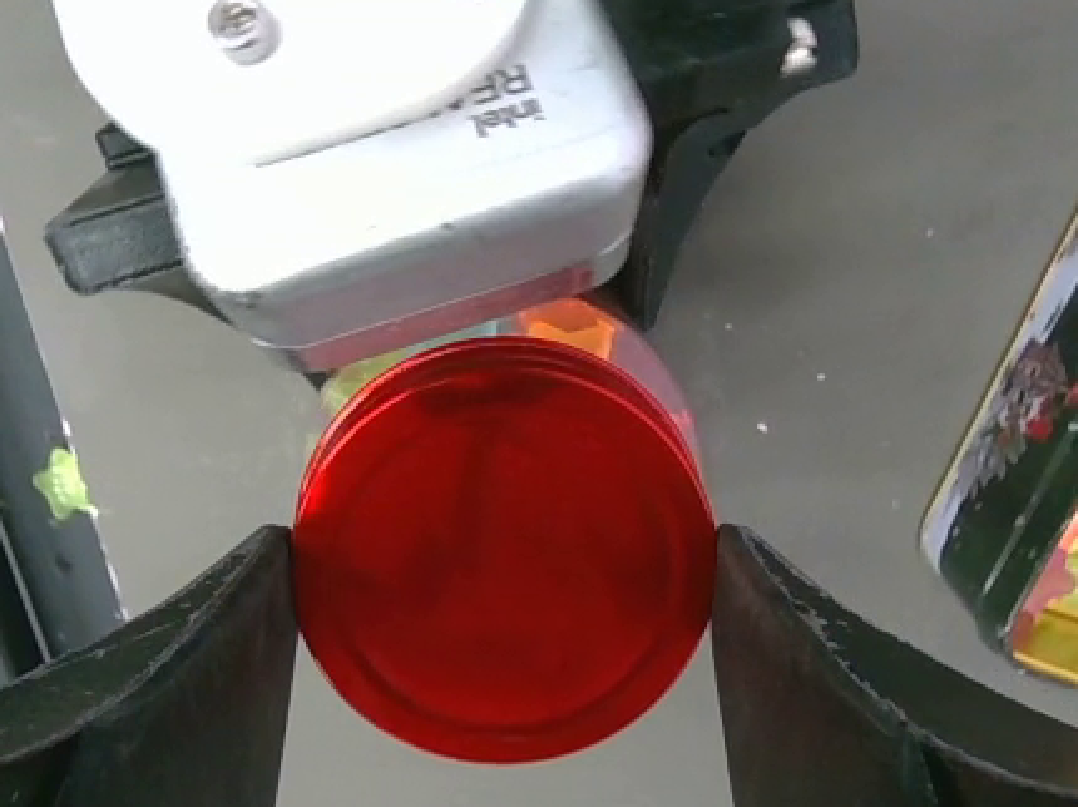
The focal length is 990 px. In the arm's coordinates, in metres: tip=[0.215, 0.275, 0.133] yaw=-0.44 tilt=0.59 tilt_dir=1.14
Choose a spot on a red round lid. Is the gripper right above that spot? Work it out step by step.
Red round lid: pixel (505, 532)
Going straight down, the gripper lands at: (511, 549)
Gap right in the image ~ -0.001 m
Gap up in the image ~ 0.004 m
Image right, in the arm's axes = (cos(yaw), sin(yaw)) = (cos(-0.44), sin(-0.44)) = (0.905, -0.426)
Image up, in the arm's axes = (-sin(yaw), cos(yaw)) = (0.426, 0.905)
Move = gap right * image right + gap up * image up = -0.001 * (0.905, -0.426) + 0.004 * (0.426, 0.905) = (0.001, 0.004) m
New position = tip + move = (0.215, 0.275) + (0.001, 0.004) = (0.216, 0.279) m
Length of the move = sqrt(0.001**2 + 0.004**2) = 0.004 m
Lined up (within 0.02 m)? 0.004 < 0.02, so yes
